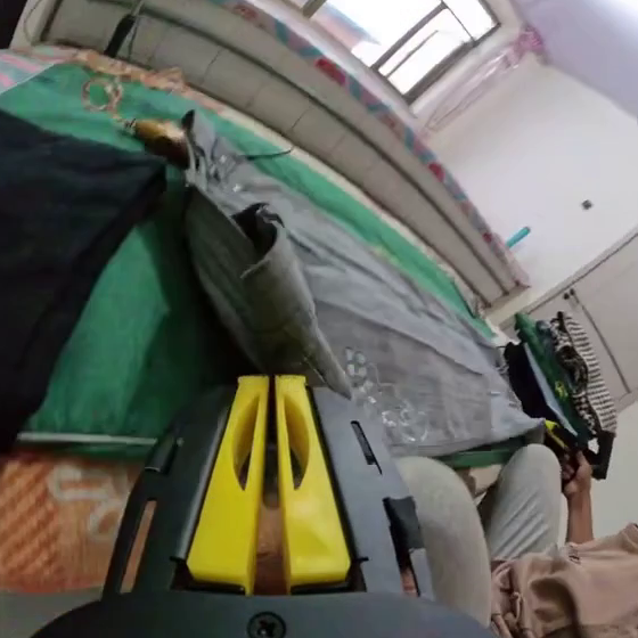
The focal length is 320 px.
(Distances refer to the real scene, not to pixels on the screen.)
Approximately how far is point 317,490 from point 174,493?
0.036 meters

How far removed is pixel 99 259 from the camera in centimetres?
18.4

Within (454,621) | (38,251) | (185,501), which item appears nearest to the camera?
(454,621)

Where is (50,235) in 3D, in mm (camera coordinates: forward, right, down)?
(149, -156, -59)

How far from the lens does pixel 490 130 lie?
338.3 cm

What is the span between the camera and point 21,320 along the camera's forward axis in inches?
4.41

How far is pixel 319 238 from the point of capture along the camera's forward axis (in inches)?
19.41

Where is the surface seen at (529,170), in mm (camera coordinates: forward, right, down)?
(2957, 2265, -1680)

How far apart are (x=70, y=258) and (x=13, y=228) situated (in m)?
0.041

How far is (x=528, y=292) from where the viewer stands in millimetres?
2735

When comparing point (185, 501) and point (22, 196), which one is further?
point (22, 196)

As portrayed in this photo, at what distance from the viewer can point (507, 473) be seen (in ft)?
1.763

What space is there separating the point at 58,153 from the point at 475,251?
2.570m

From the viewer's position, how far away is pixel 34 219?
0.476 feet

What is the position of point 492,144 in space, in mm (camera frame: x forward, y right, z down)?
(3340, 2082, -2144)

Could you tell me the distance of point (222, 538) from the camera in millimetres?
58

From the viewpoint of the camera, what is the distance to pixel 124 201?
21.9cm

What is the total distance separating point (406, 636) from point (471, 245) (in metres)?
2.569

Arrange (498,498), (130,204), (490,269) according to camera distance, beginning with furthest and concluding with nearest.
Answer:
(490,269), (498,498), (130,204)

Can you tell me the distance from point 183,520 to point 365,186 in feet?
5.994

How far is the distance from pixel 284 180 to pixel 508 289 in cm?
292.6

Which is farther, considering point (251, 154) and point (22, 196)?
point (251, 154)

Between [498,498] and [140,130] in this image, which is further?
[498,498]
